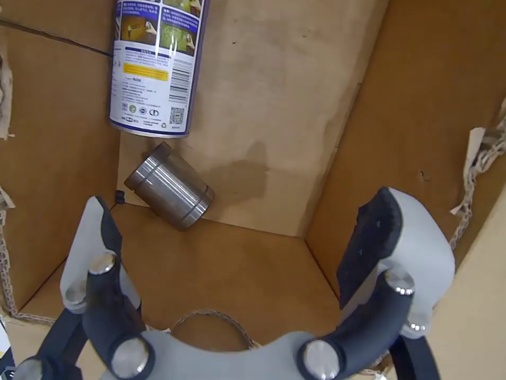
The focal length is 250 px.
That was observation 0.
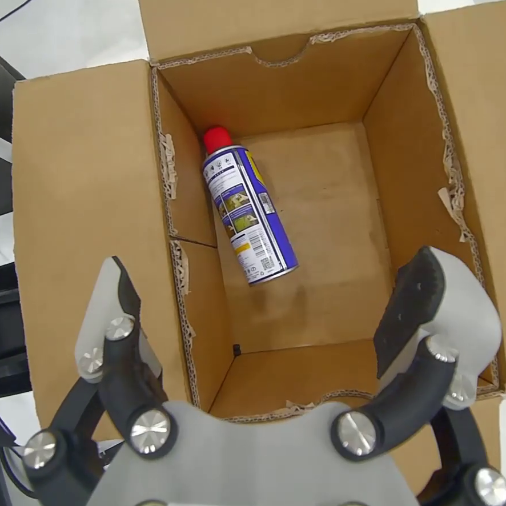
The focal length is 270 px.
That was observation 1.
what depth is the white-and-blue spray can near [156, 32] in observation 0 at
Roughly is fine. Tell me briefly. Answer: 16 cm, roughly.
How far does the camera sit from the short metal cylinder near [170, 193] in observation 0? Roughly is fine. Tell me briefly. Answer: Looks like 22 cm.
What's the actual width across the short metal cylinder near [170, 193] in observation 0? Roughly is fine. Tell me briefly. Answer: Probably around 7 cm.
